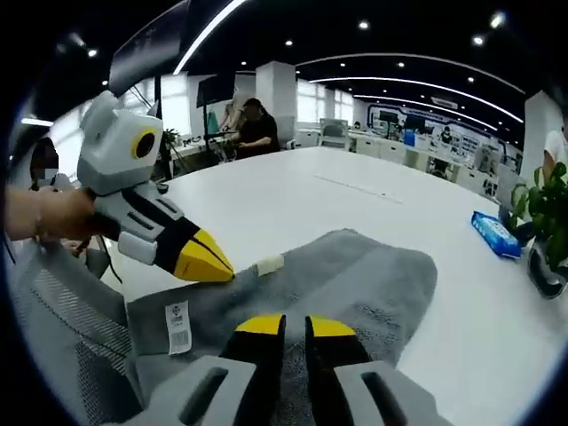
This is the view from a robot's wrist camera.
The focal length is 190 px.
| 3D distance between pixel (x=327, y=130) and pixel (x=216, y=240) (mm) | 2762 |
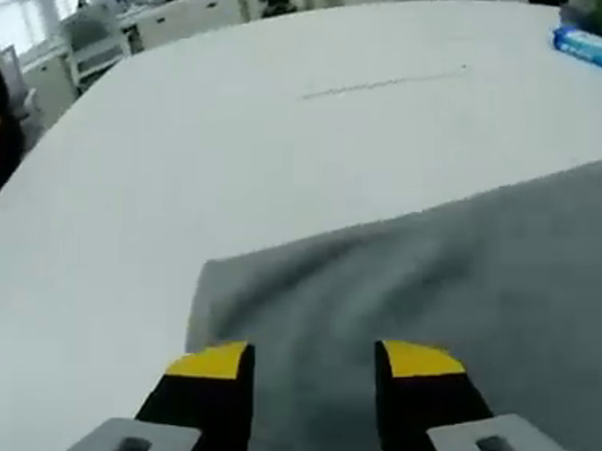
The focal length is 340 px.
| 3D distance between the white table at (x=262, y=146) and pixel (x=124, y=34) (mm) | 2413 |
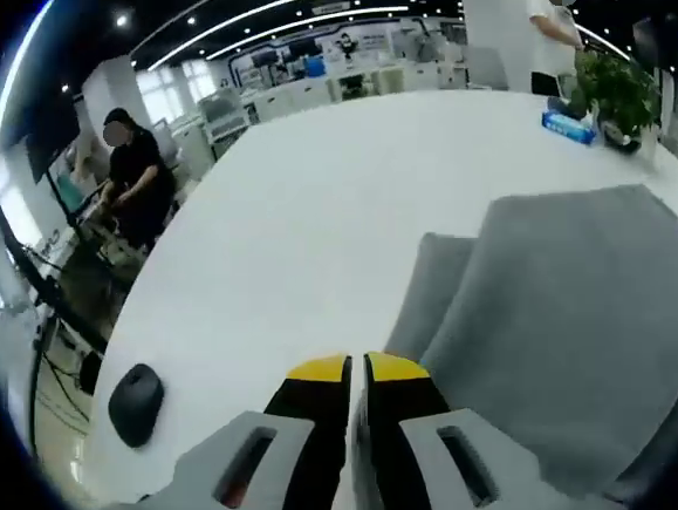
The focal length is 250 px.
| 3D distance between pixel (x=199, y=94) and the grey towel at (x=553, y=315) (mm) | 6207 |
